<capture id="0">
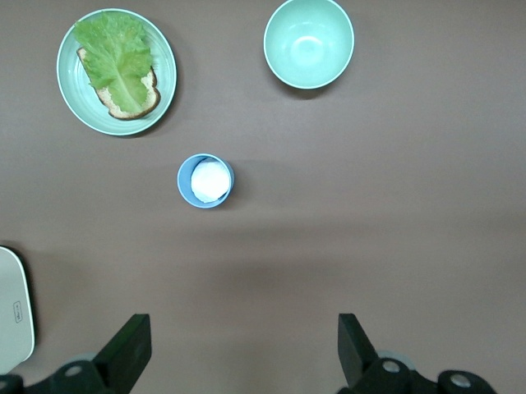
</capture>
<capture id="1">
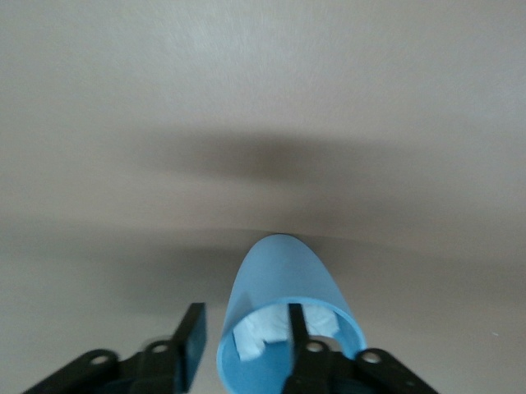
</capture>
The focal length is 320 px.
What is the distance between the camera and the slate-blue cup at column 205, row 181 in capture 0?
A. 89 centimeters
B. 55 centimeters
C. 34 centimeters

B

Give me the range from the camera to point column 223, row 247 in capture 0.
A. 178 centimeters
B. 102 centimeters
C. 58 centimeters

C

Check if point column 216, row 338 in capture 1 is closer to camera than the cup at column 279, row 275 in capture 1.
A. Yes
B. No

B

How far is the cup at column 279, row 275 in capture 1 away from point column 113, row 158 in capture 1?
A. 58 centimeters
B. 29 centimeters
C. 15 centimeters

C

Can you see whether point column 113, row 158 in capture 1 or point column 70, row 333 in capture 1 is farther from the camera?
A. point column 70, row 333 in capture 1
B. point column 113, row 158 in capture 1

A

